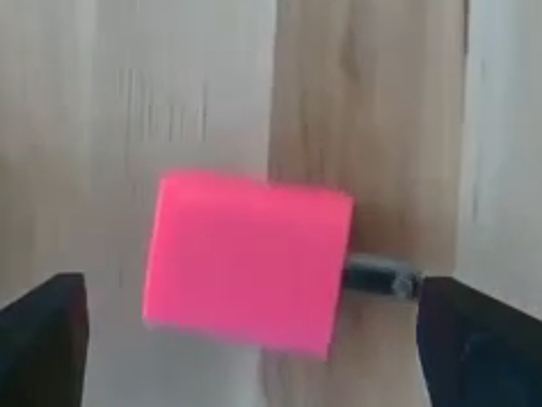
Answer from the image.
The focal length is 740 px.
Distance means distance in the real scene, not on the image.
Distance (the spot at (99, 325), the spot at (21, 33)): 8 cm
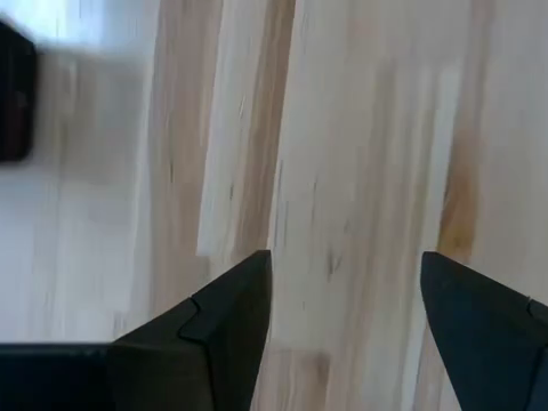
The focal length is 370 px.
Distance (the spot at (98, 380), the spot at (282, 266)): 17 cm
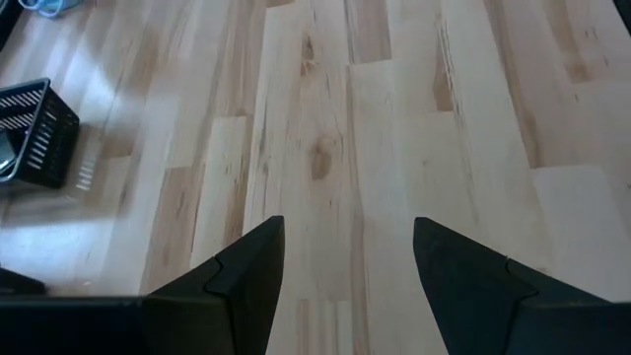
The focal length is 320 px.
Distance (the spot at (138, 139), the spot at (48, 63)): 23 cm
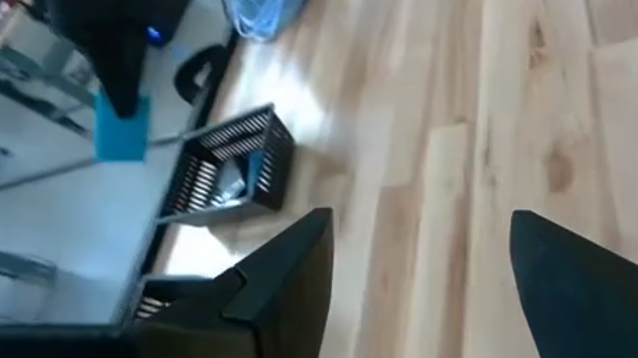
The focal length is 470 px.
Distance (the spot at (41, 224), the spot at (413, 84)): 373 cm
